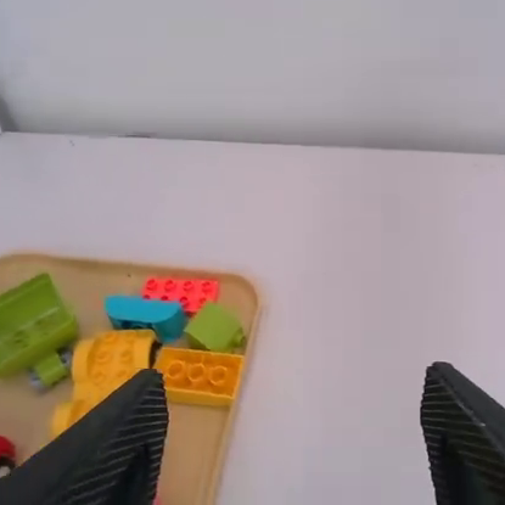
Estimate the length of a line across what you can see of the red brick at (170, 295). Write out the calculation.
True size ≈ 6.4 cm
Edges: (142, 294), (218, 297)
Size in pixels = √((218 - 142)² + (297 - 294)²) = 76 px
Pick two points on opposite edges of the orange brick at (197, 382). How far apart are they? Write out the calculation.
True size ≈ 3.6 cm
Edges: (195, 404), (201, 351)
Size in pixels = √((201 - 195)² + (404 - 351)²) = 53 px
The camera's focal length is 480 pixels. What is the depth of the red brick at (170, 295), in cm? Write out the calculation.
Distance = focal length × true size / size in pixels = 480 × 6.4 / 76 = 40.4 cm
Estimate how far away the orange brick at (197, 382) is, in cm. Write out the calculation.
Distance = focal length × true size / size in pixels = 480 × 3.6 / 53 = 32.6 cm
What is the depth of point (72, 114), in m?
0.609
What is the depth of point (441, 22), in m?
0.451
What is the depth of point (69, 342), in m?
0.371
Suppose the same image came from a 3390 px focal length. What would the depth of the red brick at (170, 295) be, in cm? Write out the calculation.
Distance = focal length × true size / size in pixels = 3390 × 6.4 / 76 = 285.5 cm
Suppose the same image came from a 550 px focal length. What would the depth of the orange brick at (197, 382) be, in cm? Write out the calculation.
Distance = focal length × true size / size in pixels = 550 × 3.6 / 53 = 37.4 cm
